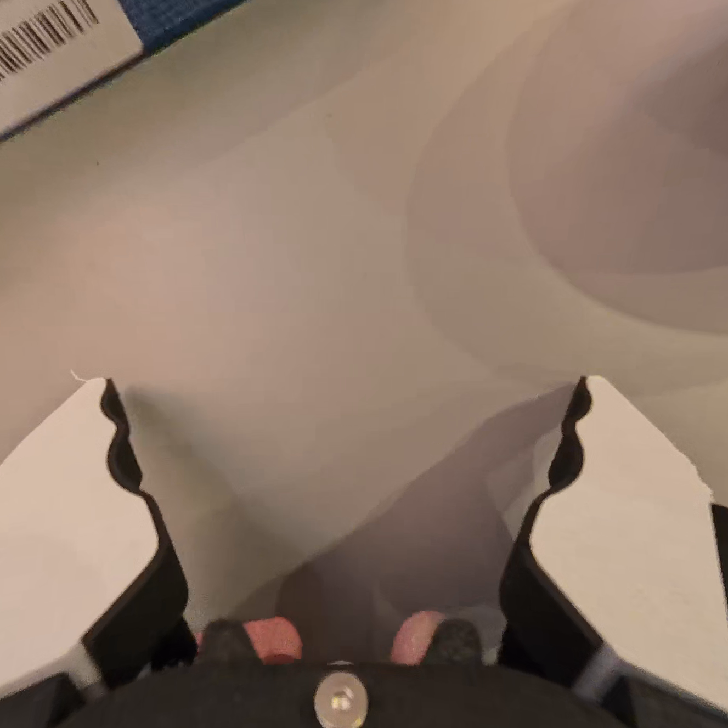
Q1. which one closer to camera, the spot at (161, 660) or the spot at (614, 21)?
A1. The spot at (161, 660)

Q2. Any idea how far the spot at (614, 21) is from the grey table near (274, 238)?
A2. 13.2 centimeters

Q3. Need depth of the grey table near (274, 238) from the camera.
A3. 14.4 centimeters

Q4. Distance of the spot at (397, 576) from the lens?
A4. 12.7 centimeters

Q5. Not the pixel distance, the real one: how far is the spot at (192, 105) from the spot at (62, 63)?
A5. 3.7 centimeters

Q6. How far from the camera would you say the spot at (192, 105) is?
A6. 15.0 centimeters

